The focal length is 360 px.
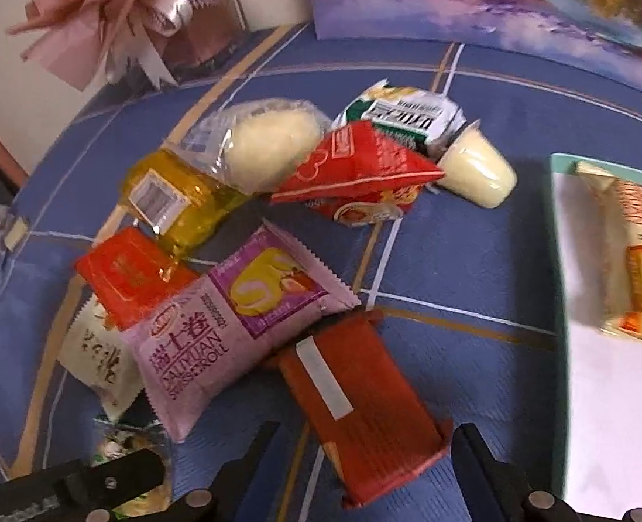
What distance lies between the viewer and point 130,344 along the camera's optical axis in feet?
0.51

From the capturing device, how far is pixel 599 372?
119 mm

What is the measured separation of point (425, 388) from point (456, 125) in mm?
167

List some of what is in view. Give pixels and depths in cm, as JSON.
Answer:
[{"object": "purple Swiss roll packet", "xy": [231, 320], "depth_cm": 14.6}, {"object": "orange-red bar", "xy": [126, 273], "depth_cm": 20.4}, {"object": "dark red packet", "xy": [354, 396], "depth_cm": 12.5}]

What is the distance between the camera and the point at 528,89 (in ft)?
0.78

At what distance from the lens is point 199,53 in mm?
379

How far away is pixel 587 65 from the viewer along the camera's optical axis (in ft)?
0.80

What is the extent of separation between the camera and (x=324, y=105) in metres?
0.28

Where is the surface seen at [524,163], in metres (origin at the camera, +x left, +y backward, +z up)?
(-0.123, -0.195, 0.067)

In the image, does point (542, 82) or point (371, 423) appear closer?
point (371, 423)

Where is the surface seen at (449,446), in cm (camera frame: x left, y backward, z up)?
(-4.5, -10.8, -6.4)

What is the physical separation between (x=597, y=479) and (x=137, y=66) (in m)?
0.53

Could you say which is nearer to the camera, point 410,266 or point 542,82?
point 410,266

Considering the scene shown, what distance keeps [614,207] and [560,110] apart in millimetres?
139

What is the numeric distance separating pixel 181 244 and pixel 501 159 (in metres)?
0.18

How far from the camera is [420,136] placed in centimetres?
19.1

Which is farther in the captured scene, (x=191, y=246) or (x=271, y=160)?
(x=191, y=246)

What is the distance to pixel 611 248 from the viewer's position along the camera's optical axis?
0.13 metres
